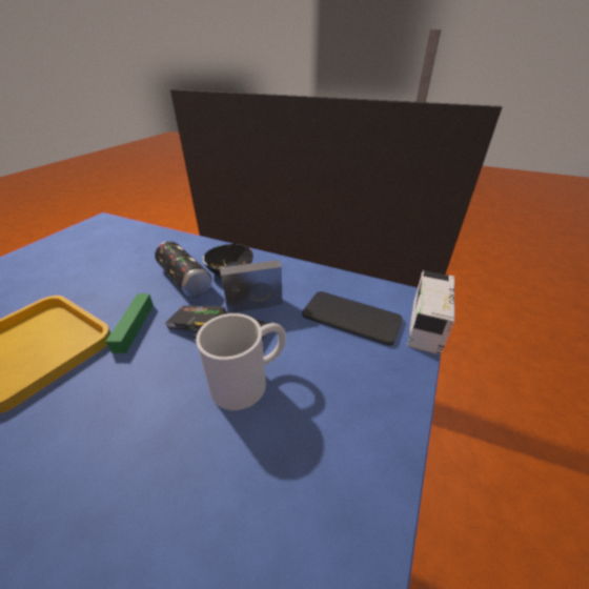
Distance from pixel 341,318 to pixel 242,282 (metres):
0.162 m
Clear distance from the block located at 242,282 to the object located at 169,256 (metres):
0.049 m
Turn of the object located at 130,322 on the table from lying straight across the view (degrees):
89°
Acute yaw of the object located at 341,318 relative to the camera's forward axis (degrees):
63°
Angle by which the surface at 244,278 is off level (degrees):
89°
